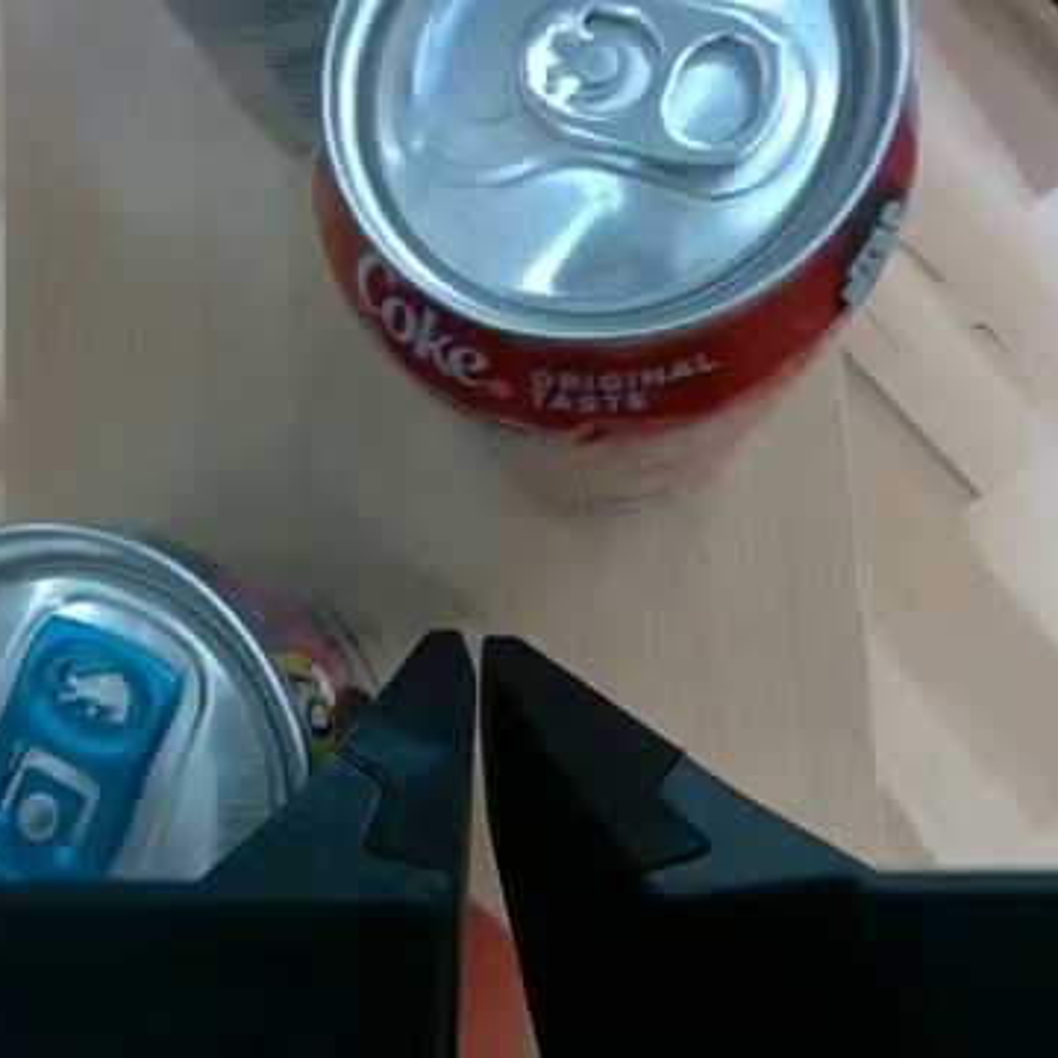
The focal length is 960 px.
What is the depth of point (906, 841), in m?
0.319
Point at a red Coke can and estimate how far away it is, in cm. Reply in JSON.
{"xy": [615, 207], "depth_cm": 8.9}
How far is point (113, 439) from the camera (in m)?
0.234
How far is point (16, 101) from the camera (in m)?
0.248
